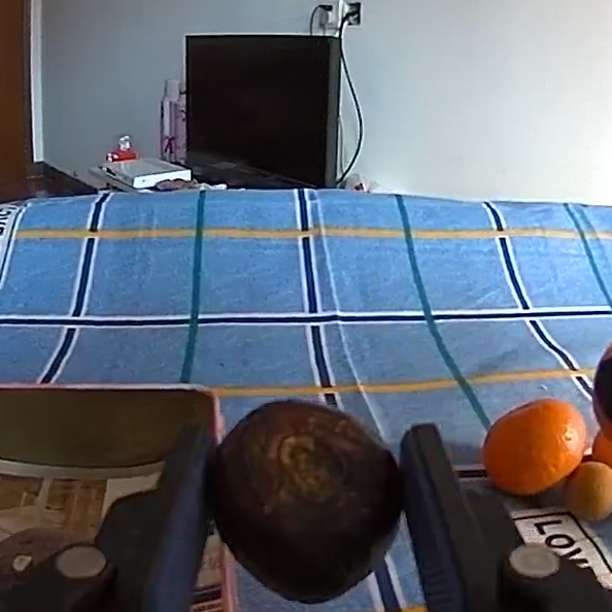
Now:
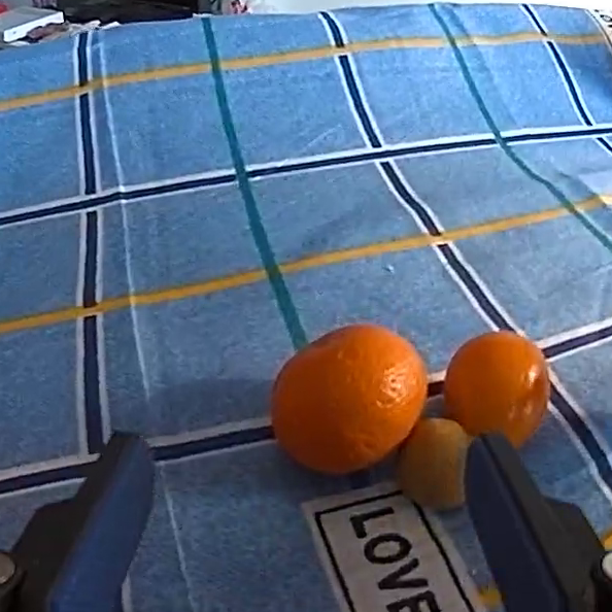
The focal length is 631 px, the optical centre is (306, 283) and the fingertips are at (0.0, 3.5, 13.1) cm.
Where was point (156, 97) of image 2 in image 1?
[362, 249]
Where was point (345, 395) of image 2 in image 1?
[541, 437]
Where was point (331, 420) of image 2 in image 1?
[526, 455]
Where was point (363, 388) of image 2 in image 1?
[552, 434]
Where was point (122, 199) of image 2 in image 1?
[338, 320]
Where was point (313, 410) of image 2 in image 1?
[513, 449]
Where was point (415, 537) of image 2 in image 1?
[577, 536]
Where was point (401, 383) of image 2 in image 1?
[572, 435]
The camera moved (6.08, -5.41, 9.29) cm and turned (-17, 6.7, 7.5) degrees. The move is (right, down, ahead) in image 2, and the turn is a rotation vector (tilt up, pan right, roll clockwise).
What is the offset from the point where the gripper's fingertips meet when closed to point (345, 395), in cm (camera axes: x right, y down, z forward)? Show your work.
Match in image 1: (541, 437)
Lens distortion: significant, but it mostly cancels in the depth
With the camera's turn undone = (541, 437) rotated by (17, -6.7, -7.5) degrees = (461, 220)
Parallax in y = 220 - 395 = -175 px
Pixels from centre = 220 - 283 = -63 px
Depth = (focal length * move down - pixels from centre * move ahead) / parallax = (631 * (-5.41) - (-63) * 9.29) / (-175) = (-3413.71 - (-585.27)) / (-175) = -2828.44 / (-175) = 16.2 cm
Right of the camera = (x - centre x) * depth / focal length = (345 - 306) * 16.2 / 631 = 1.0 cm
Down from the camera = (y - centre y) * depth / focal length = (395 - 283) * 16.2 / 631 = 2.9 cm
Offset = (right, down, depth) - fingertips = (1.0, 2.9, 16.2) - (0.0, 3.5, 13.1) = (1.0, -0.6, 3.1) cm
Between the fingers? no
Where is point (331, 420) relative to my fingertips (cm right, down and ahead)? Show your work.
Match in image 1: (526, 455)
Lens distortion: significant, but it mostly cancels in the depth
With the camera's turn undone = (526, 455) rotated by (17, -6.7, -7.5) degrees = (448, 238)
Parallax in y = 238 - 420 = -182 px
Pixels from centre = 238 - 283 = -45 px
Depth = (focal length * move down - pixels from centre * move ahead) / parallax = (631 * (-5.41) - (-45) * 9.29) / (-182) = (-3413.71 - (-418.05)) / (-182) = -2995.66 / (-182) = 16.5 cm
Right of the camera = (x - centre x) * depth / focal length = (331 - 306) * 16.5 / 631 = 0.7 cm
Down from the camera = (y - centre y) * depth / focal length = (420 - 283) * 16.5 / 631 = 3.6 cm
Offset = (right, down, depth) - fingertips = (0.7, 3.6, 16.5) - (0.0, 3.5, 13.1) = (0.7, 0.1, 3.4) cm
Between the fingers? no
